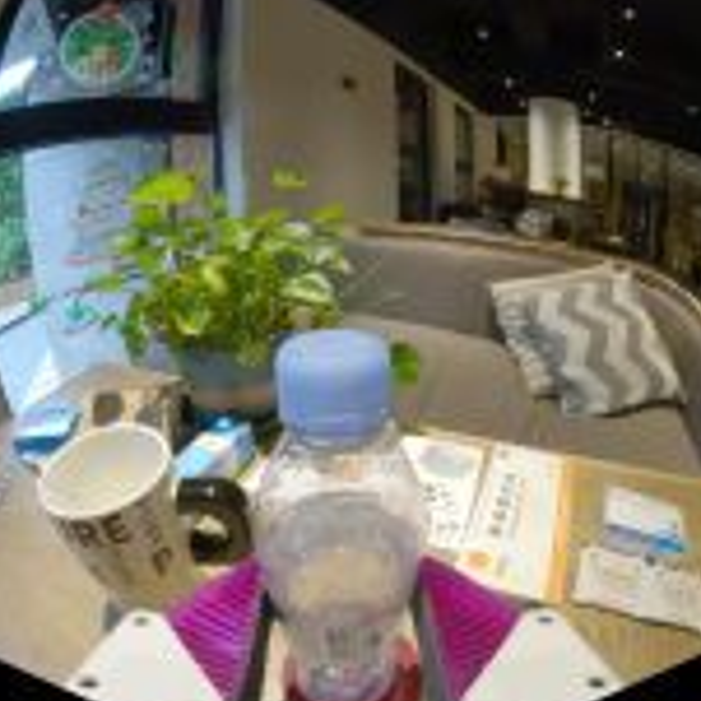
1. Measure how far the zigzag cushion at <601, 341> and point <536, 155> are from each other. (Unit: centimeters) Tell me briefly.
My estimate is 427.3cm.
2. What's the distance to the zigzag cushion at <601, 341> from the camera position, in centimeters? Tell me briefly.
The camera is 89.9cm from the zigzag cushion at <601, 341>.
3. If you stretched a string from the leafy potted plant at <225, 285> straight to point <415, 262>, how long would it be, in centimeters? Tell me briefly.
About 105.9cm.
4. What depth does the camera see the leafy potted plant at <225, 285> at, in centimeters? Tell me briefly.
It's roughly 36.1cm from the lens.
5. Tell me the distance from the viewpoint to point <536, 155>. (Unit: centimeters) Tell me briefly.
Around 409.0cm.
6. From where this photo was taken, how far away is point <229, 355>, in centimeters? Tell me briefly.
That's 39.8cm.
